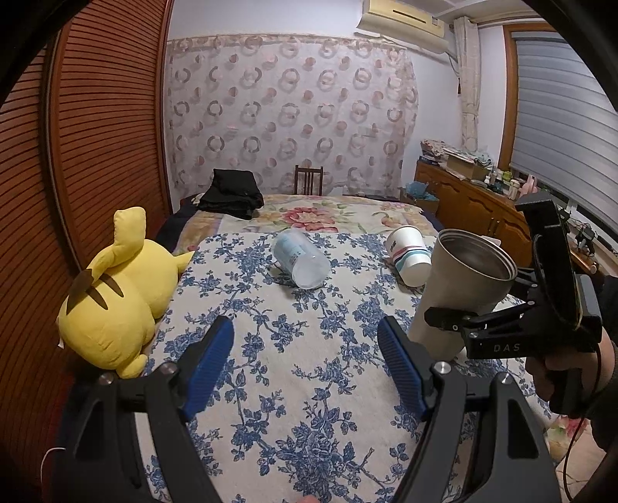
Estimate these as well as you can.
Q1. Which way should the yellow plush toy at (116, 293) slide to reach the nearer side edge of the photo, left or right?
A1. left

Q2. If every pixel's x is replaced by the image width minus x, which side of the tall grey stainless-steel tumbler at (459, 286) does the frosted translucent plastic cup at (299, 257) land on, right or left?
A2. right

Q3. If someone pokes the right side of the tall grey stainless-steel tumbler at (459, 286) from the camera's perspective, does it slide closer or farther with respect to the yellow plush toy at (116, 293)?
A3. closer

